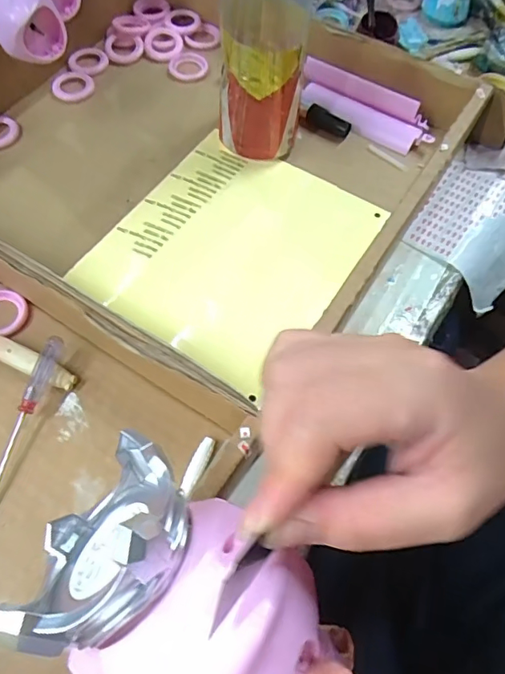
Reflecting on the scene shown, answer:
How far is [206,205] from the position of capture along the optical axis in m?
0.390

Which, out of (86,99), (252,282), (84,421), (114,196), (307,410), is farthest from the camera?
(86,99)

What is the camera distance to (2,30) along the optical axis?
0.374 metres

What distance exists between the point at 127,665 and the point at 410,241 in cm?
35.1

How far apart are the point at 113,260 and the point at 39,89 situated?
0.221 m

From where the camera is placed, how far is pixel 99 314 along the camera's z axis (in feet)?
0.994

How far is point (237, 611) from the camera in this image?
0.497 feet

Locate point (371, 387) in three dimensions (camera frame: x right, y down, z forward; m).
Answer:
(0.036, 0.015, 0.152)

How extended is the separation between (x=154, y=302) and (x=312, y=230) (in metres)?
0.139

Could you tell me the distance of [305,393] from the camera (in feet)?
0.506

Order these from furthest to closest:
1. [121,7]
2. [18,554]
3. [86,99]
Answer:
[121,7], [86,99], [18,554]

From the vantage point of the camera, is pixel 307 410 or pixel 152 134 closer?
pixel 307 410

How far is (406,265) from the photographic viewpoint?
1.294 feet

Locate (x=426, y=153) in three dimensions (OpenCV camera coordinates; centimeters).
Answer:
(15.4, -16.1, 44.2)

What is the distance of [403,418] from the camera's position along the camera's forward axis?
149mm

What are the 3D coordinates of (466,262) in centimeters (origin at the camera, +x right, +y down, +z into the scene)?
(17.0, -5.9, 39.9)

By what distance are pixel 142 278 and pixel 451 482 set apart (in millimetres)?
253

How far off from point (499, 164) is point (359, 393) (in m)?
0.387

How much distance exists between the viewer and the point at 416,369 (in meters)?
0.156

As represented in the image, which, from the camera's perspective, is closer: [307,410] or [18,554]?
[307,410]

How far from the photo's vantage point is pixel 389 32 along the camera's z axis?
500 mm

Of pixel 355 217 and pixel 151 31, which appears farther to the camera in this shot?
pixel 151 31

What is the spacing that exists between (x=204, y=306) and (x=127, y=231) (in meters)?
0.086
